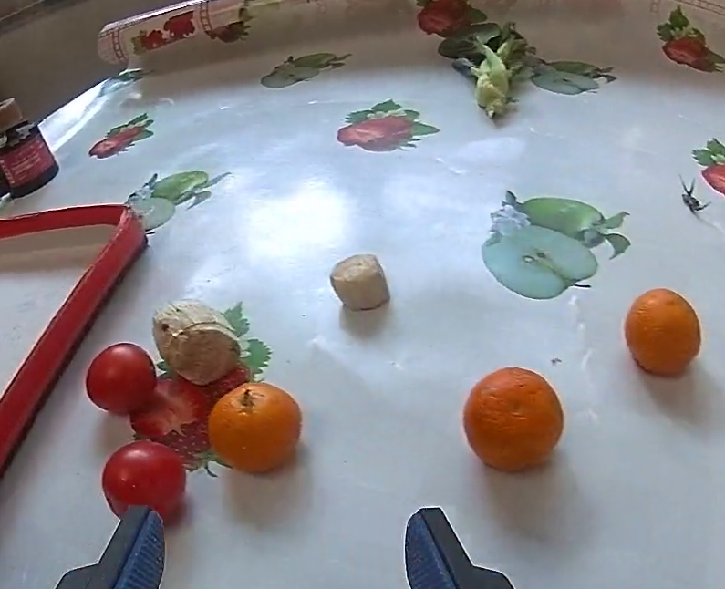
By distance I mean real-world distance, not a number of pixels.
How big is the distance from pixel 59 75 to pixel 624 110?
75.06 inches

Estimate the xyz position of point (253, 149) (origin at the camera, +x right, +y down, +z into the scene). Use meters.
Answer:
(-0.082, -0.115, 0.424)

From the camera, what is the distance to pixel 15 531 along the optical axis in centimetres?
19.6

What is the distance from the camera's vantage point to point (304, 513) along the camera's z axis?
0.193m

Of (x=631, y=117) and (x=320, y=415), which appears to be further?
(x=631, y=117)

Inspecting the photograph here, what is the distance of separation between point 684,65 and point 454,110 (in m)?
0.283

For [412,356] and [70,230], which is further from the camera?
[70,230]

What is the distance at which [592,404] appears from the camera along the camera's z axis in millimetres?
212

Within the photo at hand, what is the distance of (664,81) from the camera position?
44.6 cm

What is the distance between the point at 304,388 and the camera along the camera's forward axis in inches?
9.40

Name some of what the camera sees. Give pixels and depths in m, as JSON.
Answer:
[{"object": "red-rimmed tray", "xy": [47, 348], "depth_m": 0.250}, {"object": "oranges", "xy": [253, 427], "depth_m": 0.195}]

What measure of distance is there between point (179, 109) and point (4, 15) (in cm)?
180.6

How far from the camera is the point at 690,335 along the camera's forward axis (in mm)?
203

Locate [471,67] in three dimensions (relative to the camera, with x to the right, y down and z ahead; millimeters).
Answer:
(98, -196, 453)

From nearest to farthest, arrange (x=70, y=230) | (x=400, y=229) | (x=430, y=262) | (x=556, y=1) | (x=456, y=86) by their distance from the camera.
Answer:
(x=430, y=262) → (x=400, y=229) → (x=70, y=230) → (x=456, y=86) → (x=556, y=1)

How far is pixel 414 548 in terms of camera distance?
0.110 m

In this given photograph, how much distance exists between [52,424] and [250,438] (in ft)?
0.397

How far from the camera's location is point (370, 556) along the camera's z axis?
0.584 ft
